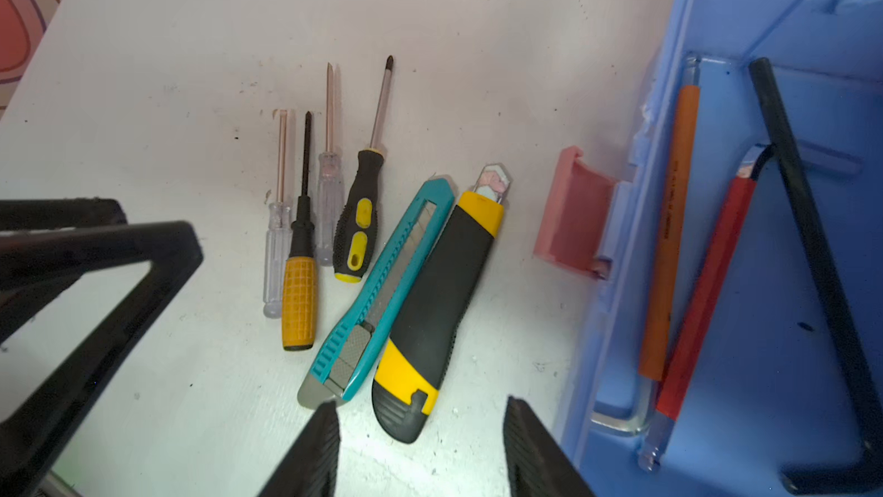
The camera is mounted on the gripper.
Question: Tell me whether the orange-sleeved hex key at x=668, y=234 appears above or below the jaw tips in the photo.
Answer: above

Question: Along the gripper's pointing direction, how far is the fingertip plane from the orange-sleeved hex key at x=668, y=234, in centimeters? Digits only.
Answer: 11.5

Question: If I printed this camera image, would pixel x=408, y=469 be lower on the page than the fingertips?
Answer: yes

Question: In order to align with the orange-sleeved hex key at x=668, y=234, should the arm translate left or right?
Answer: right

